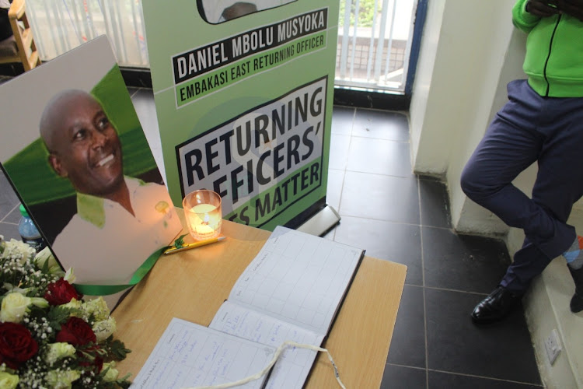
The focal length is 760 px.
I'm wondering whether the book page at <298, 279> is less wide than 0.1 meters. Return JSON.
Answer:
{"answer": false}
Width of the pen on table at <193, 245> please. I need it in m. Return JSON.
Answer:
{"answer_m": 0.01}
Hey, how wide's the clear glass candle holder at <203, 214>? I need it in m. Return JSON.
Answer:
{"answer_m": 0.07}
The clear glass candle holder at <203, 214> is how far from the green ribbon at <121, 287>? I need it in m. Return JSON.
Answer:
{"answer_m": 0.22}
